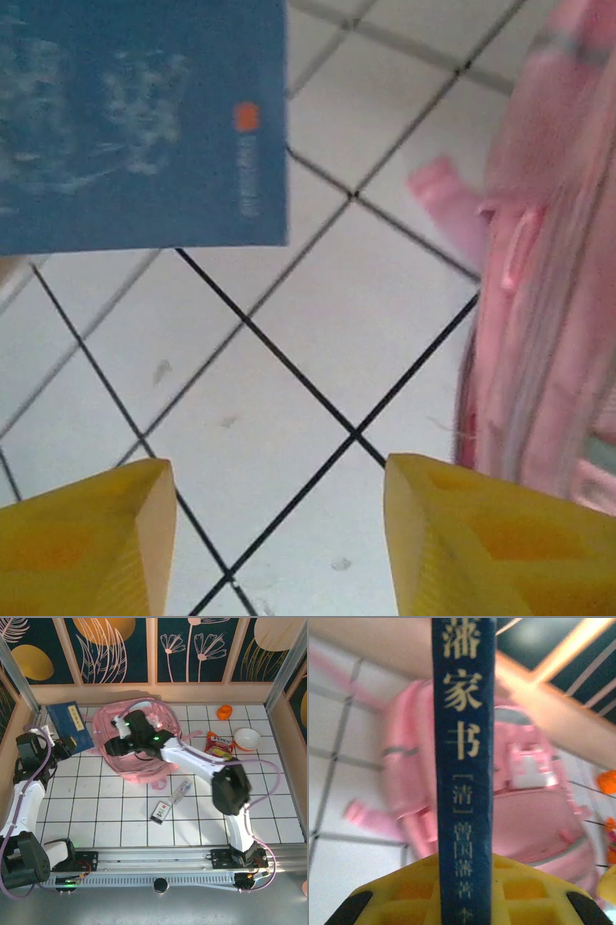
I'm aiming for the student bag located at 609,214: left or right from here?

Right.

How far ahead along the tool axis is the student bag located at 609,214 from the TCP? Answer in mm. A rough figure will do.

Approximately 142 mm.

